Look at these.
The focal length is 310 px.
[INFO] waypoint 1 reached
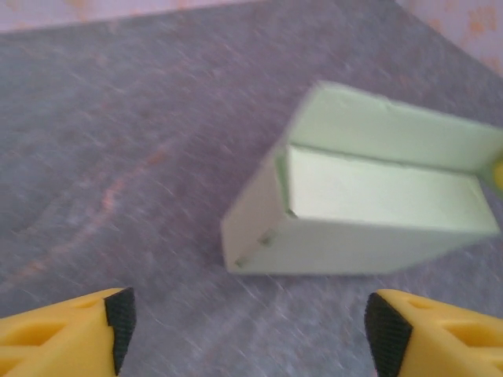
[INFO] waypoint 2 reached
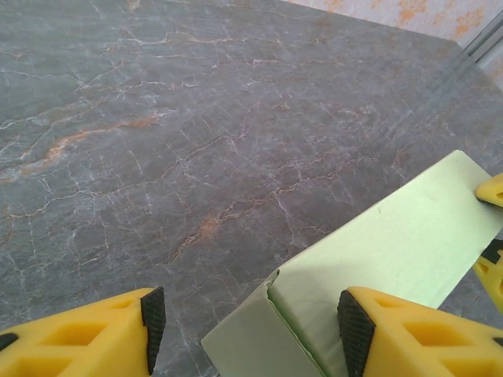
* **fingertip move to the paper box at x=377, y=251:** 4.6 cm right / 0.3 cm up / 2.2 cm forward
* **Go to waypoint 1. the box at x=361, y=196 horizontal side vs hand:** right
